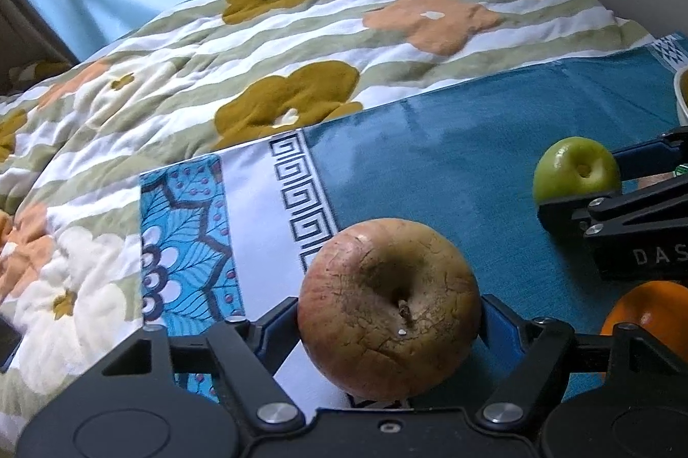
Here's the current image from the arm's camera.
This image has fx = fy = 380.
**Question:** open gripper how much for the brownish apple at (390, 310)?
**Answer:** Around 6.5 cm.

**Question:** Let me know the depth of the green apple at (577, 165).
**Answer:** Around 18.2 cm.

